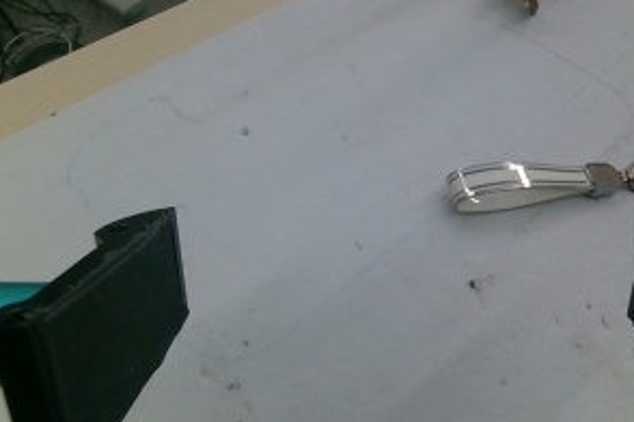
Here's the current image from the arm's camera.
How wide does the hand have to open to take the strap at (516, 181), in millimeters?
20 millimeters

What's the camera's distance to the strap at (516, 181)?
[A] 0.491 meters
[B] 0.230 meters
B

